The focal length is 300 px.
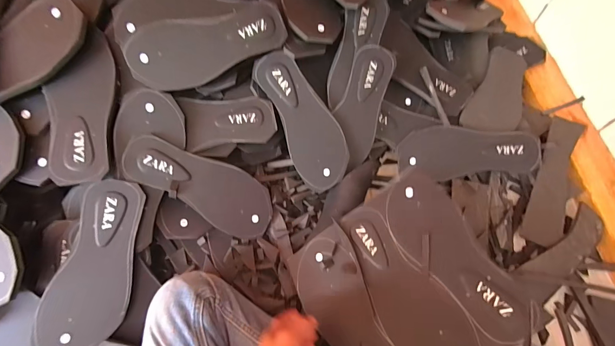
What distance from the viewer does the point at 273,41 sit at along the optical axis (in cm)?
50.5

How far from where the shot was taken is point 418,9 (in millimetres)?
619

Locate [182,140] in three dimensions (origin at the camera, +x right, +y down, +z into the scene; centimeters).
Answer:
(-20.3, -5.3, 49.2)

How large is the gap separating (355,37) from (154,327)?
0.546m

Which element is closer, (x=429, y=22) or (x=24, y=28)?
(x=24, y=28)

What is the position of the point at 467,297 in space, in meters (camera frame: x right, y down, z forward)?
(0.208, 0.163, 0.395)

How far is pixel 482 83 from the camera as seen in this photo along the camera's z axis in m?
0.613

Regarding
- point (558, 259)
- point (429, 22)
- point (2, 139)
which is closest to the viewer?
point (2, 139)

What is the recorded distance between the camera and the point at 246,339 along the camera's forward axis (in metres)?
0.405

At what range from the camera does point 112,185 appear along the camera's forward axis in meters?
0.444

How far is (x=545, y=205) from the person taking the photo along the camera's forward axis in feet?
1.763

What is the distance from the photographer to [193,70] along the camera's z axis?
48.5cm

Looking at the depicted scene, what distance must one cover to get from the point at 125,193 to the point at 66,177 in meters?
0.076

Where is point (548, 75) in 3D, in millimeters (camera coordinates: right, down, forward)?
(525, -213, 661)

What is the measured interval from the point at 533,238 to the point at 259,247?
474 millimetres

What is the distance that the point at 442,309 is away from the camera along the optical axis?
1.304 ft

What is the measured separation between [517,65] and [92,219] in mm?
841

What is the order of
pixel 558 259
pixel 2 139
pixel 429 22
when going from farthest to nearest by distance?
pixel 429 22 → pixel 558 259 → pixel 2 139

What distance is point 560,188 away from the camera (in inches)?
21.38

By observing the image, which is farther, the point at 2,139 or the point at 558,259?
the point at 558,259

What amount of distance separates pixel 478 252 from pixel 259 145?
0.381 meters

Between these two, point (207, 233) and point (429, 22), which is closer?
point (207, 233)

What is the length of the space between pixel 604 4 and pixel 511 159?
0.326 m
